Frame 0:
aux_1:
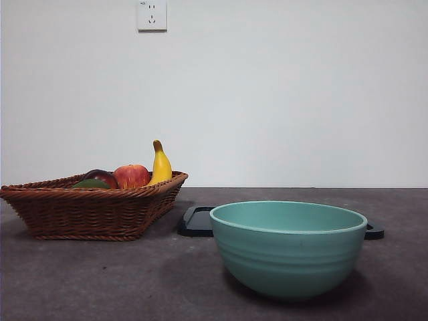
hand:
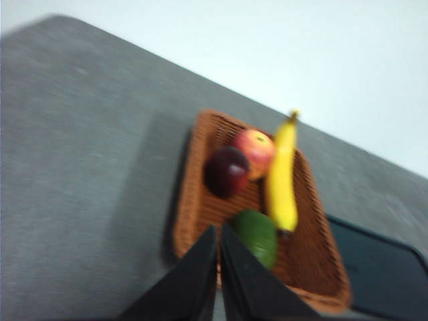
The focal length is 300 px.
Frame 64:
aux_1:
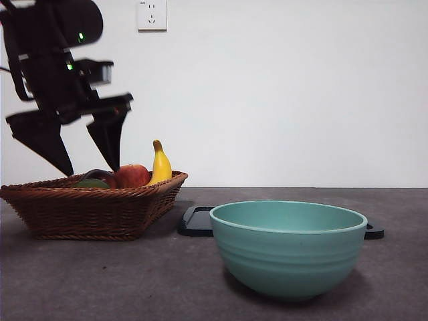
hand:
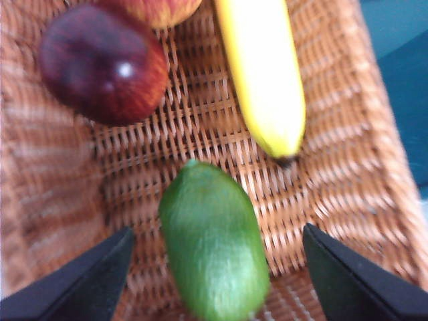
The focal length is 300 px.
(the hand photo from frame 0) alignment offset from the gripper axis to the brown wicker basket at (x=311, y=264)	Right: 11 centimetres, then down: 17 centimetres
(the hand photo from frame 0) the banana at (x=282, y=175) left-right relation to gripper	Right
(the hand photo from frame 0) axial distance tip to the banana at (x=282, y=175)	31 centimetres
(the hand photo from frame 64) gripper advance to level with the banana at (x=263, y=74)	8 centimetres
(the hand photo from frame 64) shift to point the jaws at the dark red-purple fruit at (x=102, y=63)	Left: 6 centimetres, then up: 6 centimetres
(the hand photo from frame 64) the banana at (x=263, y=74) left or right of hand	Right
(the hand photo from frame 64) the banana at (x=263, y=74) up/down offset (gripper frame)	Up: 6 centimetres
